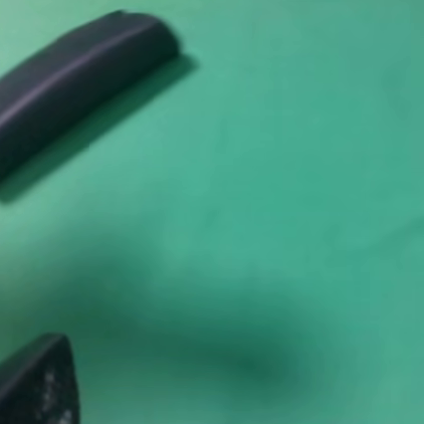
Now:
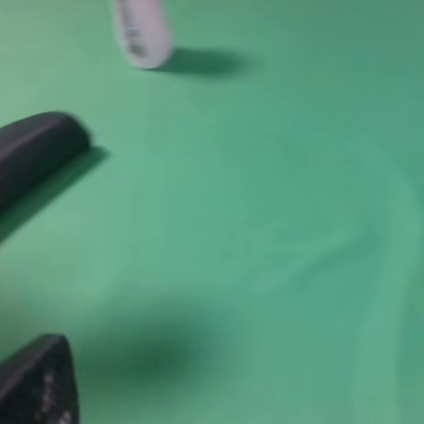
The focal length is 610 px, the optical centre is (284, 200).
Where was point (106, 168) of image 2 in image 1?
[192, 82]
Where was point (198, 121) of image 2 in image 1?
[293, 40]
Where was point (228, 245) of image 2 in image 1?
[309, 190]
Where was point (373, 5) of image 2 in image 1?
out of view
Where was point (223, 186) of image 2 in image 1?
[312, 121]
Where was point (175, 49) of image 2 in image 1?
out of view
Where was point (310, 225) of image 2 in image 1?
[399, 181]
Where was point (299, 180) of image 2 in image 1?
[394, 126]
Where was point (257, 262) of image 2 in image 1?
[337, 214]
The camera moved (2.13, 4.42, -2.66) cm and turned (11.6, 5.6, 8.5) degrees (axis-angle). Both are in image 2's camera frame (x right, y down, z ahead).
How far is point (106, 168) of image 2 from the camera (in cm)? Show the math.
Same point in image 1: (192, 82)
Lens distortion: small
Corrected for the turn = (192, 82) rotated by (-11.6, -5.6, -8.5) degrees = (124, 225)
Shift in y = 225 - 168 = 57 px
Pixels from centre = 225 - 200 = 25 px
Depth = (focal length · move down - pixels from centre · move ahead) / shift = (610 · 4.42 - 25 · (-2.66)) / 57 = (2696.2 - (-66.5)) / 57 = 2762.7 / 57 = 48.5 cm
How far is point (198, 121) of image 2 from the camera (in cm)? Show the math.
Same point in image 1: (293, 40)
Lens distortion: small
Corrected for the turn = (293, 40) rotated by (-11.6, -5.6, -8.5) degrees = (220, 171)
Shift in y = 171 - 121 = 50 px
Pixels from centre = 171 - 200 = -29 px
Depth = (focal length · move down - pixels from centre · move ahead) / shift = (610 · 4.42 - (-29) · (-2.66)) / 50 = (2696.2 - 77.14) / 50 = 2619.06 / 50 = 52.4 cm
